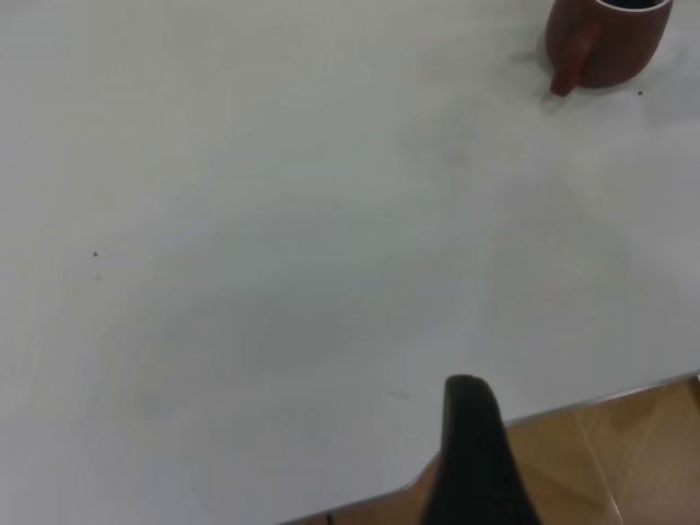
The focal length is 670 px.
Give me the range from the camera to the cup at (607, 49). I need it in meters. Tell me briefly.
It's 0.543 metres away.
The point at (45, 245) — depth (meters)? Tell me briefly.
0.542 metres from the camera.
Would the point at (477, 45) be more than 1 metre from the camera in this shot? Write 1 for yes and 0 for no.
0
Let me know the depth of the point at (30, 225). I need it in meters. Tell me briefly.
I'd estimate 0.551 metres.
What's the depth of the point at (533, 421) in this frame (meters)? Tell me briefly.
Roughly 0.491 metres.
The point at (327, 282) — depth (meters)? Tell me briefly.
The point at (327, 282) sits about 0.524 metres away.
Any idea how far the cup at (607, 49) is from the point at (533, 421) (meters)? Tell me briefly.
Close to 0.301 metres.
